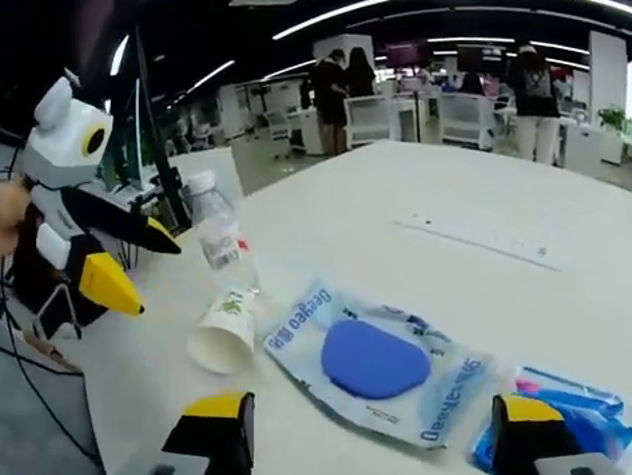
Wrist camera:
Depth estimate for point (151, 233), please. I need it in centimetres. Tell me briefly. About 24.6 centimetres from the camera.
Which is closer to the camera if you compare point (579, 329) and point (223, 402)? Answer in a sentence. Point (223, 402) is the nearer one.
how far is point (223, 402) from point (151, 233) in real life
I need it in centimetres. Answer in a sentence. I get 21.4 centimetres.
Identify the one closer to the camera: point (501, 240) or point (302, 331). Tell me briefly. Looks like point (302, 331).
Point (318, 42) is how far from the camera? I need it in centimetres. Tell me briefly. Around 481.3 centimetres.
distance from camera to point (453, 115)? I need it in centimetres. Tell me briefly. 230.5 centimetres, roughly.
